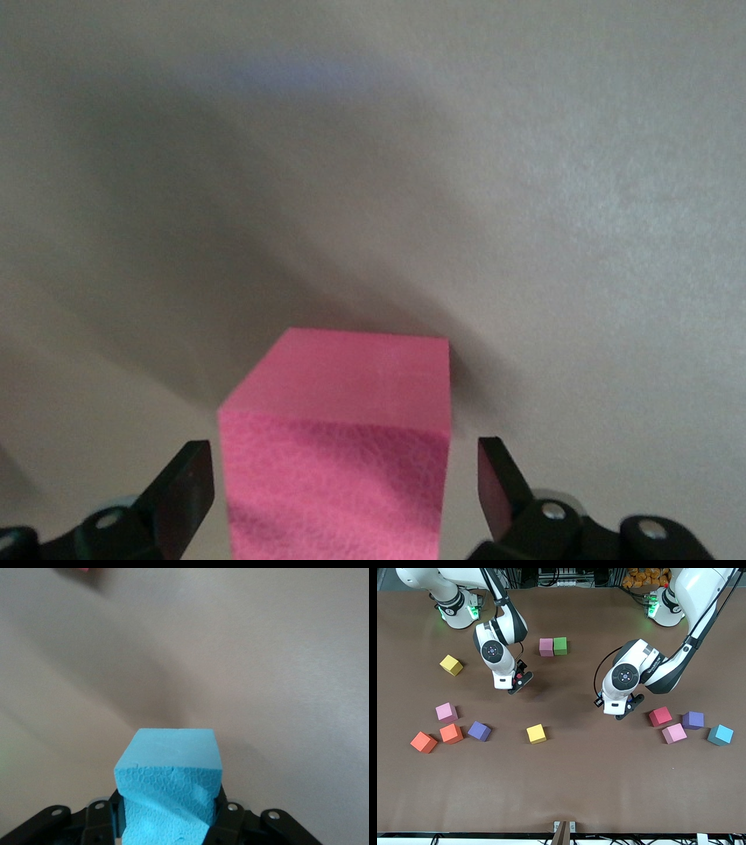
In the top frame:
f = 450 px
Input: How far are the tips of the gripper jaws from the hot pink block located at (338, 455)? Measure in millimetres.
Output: 51 millimetres.
